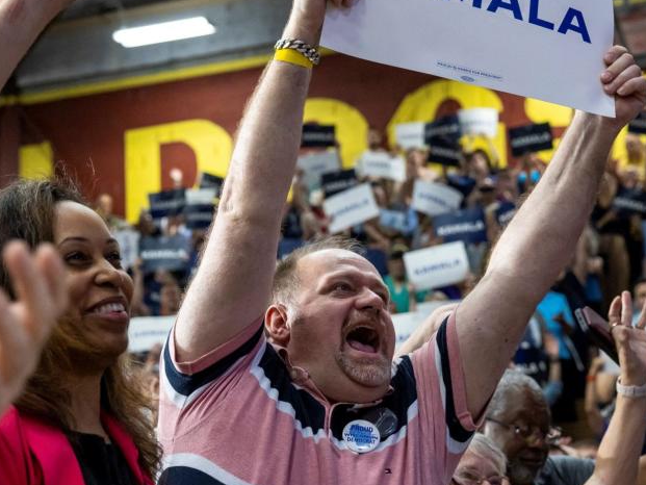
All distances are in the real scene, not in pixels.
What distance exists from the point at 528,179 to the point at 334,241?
26.4ft

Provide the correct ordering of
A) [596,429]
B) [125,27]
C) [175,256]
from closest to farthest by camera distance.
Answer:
1. [596,429]
2. [175,256]
3. [125,27]

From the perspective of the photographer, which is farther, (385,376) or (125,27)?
(125,27)

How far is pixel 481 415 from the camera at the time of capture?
8.43ft

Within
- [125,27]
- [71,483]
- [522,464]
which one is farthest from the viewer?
[125,27]

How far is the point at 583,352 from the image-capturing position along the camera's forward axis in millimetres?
8402

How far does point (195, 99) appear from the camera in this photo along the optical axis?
16622 millimetres

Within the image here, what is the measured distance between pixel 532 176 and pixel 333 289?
8.39m

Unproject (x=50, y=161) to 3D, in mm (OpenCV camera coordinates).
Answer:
(-3542, -1053, 17482)

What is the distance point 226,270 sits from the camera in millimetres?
2306

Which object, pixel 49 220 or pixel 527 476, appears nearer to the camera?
pixel 49 220

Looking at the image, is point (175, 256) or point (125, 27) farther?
point (125, 27)

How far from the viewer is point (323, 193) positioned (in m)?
11.0

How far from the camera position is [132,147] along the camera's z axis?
1697cm

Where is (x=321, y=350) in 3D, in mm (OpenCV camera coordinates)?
(-2, 207, 2614)

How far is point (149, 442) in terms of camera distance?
2.20 metres

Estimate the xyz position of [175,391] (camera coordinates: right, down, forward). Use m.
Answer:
(-0.26, 0.27, 2.39)

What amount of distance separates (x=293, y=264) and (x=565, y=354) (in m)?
5.96

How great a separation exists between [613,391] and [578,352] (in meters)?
0.45

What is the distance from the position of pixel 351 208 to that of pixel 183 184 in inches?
293

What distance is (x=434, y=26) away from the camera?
8.81ft

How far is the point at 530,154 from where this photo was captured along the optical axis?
11234mm

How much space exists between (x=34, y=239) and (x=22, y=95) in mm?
15927
